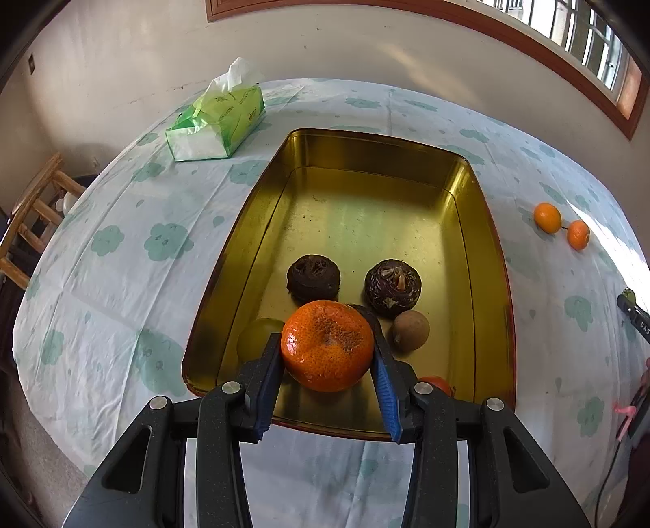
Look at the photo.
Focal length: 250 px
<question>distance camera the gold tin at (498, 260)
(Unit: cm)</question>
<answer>14.0 centimeters</answer>
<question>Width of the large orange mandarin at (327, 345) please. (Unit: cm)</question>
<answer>3.8 centimeters</answer>
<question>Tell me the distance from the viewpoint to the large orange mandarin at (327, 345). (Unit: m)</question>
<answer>0.095 meters</answer>
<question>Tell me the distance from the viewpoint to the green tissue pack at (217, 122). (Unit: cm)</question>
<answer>23.2 centimeters</answer>
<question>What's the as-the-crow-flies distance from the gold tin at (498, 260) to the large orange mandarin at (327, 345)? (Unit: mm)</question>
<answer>129 millimeters</answer>
